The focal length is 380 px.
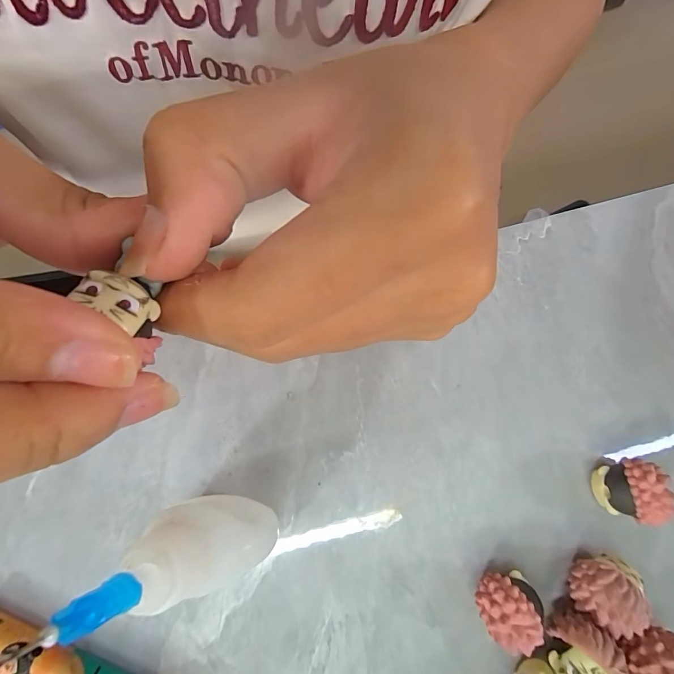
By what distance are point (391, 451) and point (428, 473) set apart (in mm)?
15

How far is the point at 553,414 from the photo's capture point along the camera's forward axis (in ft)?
0.465

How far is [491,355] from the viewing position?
0.149 m

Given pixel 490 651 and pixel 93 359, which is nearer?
pixel 93 359

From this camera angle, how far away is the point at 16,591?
0.435 ft

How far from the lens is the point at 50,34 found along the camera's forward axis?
142 millimetres

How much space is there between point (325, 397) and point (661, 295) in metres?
0.143

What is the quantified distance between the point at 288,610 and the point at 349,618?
21mm

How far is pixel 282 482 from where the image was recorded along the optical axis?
0.139 meters

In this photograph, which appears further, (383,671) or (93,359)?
(383,671)

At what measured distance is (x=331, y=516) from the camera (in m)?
0.136

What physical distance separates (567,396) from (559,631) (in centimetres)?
7.5

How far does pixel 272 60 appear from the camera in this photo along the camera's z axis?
0.536 feet

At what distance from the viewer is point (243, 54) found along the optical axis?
0.530 feet

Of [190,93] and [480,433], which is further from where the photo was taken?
[190,93]

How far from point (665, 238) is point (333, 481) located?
0.171 m

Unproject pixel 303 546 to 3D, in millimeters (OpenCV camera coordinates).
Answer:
(-12, 74, 134)

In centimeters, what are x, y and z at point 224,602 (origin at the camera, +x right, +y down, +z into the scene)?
(-3.9, 9.1, 12.9)

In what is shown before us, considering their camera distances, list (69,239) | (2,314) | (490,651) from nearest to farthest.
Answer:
(2,314) → (69,239) → (490,651)

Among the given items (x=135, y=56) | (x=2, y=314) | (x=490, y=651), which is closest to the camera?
(x=2, y=314)

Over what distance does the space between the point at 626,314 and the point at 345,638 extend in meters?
0.159

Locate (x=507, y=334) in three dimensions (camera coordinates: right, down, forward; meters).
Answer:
(0.068, -0.001, 0.151)

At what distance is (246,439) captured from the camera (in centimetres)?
14.4
